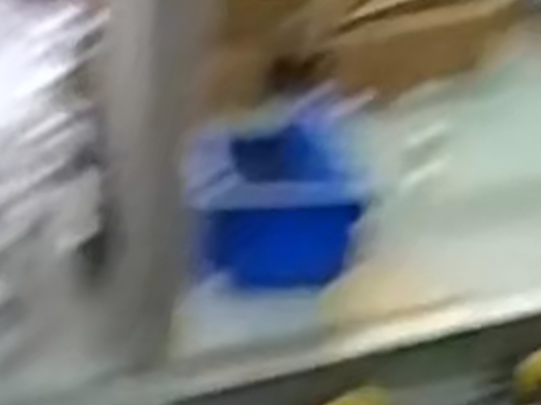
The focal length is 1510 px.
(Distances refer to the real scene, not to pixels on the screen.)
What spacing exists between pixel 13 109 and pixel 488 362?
0.329 m

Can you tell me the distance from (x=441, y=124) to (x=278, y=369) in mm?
314

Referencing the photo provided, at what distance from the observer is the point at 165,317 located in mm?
828

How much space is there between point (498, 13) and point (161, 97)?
0.487 m

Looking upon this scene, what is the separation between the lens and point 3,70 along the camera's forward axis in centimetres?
78.4

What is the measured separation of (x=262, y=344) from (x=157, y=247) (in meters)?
0.095

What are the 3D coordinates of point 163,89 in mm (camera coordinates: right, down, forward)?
(-54, -57, 763)

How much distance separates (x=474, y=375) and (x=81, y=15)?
326mm

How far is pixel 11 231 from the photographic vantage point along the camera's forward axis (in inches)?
30.72

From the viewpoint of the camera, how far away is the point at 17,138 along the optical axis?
2.656 ft

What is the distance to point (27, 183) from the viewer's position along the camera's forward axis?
0.782 meters

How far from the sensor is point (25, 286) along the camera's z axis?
824mm

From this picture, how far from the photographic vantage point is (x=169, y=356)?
0.840 meters

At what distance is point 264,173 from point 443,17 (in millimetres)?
334

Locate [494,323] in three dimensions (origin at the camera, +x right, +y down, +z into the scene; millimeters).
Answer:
(138, 75, 941)

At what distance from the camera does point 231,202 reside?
85.8 centimetres

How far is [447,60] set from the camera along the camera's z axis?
1.173 meters

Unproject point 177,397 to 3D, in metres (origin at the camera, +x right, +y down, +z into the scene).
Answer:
(-0.051, 0.108, 0.825)
